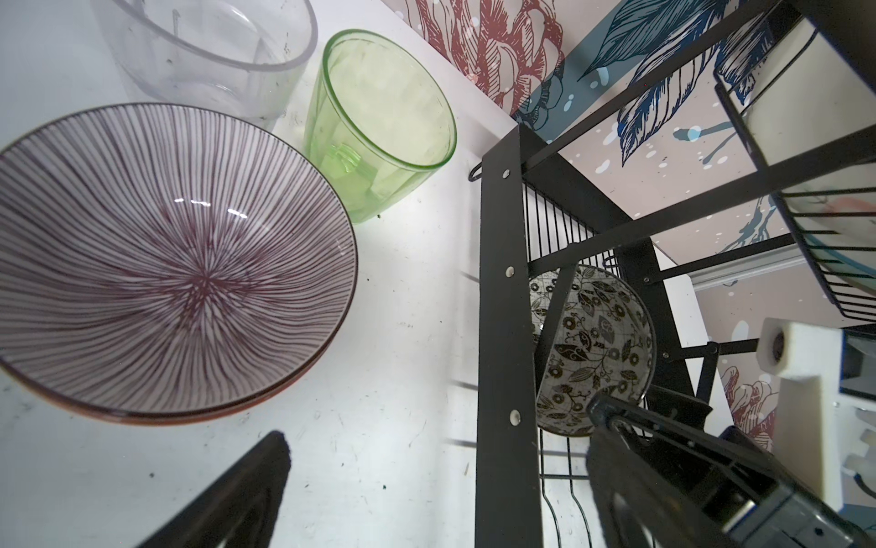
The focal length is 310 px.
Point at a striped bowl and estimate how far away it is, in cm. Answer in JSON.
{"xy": [165, 265], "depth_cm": 13.7}
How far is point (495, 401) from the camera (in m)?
0.204
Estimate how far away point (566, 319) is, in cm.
27.3
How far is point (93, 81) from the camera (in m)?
0.166
